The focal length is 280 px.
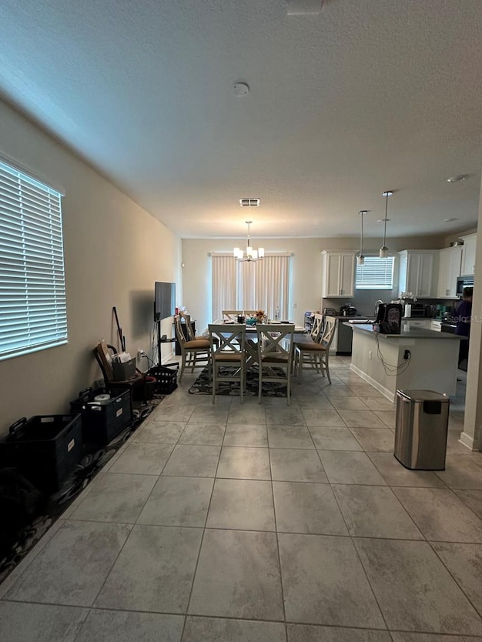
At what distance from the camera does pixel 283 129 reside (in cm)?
220

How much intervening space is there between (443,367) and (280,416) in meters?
2.20

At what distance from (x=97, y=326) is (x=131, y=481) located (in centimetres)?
176

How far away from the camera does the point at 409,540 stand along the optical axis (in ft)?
5.21

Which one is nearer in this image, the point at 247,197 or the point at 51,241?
the point at 51,241

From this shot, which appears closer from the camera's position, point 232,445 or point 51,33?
point 51,33

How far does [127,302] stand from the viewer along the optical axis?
12.8ft

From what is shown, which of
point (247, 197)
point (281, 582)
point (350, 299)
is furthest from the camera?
point (350, 299)

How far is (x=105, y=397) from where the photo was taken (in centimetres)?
277

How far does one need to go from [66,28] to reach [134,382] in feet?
9.40

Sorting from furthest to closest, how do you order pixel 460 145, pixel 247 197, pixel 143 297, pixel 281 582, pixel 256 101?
pixel 143 297 > pixel 247 197 > pixel 460 145 > pixel 256 101 > pixel 281 582

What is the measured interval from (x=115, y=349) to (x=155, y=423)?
108cm

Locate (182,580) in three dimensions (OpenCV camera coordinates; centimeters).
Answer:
(-28, 124, 136)

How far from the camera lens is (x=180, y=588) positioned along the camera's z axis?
4.33 feet

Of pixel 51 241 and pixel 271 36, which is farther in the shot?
pixel 51 241

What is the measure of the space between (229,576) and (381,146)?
10.5 ft

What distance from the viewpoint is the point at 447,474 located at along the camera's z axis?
217 centimetres

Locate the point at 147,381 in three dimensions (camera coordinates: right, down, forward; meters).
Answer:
(-1.18, 0.76, 3.53)

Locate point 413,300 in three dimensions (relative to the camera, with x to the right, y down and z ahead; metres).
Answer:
(3.86, -0.46, 6.31)

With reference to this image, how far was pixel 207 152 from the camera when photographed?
8.39ft

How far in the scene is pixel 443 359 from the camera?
3.55 meters

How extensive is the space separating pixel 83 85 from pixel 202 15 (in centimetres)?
93

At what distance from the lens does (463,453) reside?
8.10 ft
